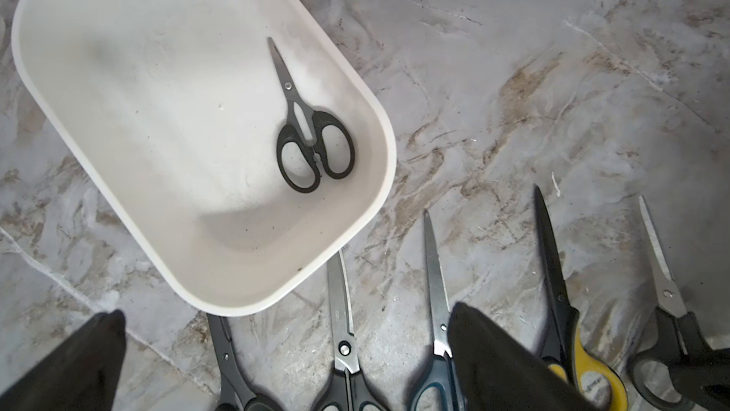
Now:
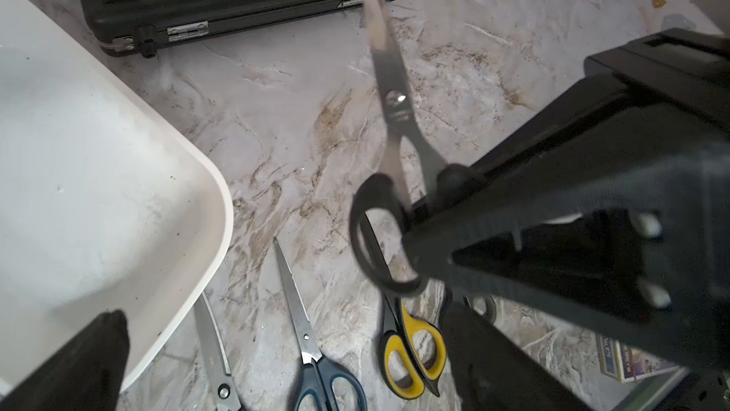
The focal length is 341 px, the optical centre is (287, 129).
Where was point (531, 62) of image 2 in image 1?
out of view
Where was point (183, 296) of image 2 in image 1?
[325, 241]
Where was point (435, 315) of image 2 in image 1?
[620, 361]
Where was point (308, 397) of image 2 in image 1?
[432, 389]
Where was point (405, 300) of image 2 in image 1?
[580, 329]
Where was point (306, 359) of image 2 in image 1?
[438, 350]
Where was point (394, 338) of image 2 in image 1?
[555, 367]
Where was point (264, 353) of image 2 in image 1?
[391, 326]
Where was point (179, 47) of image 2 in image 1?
out of view
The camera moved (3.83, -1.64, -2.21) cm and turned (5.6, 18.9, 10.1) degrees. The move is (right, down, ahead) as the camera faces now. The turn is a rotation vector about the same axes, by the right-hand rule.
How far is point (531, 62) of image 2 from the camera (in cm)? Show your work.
Same point in image 1: out of view, so can't triangulate
Depth by eye ~ 40.5 cm
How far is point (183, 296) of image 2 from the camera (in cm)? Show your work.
Same point in image 1: (325, 241)
Lens distortion: small, but non-square pixels can throw off triangulation
Depth by eye ~ 22.2 cm
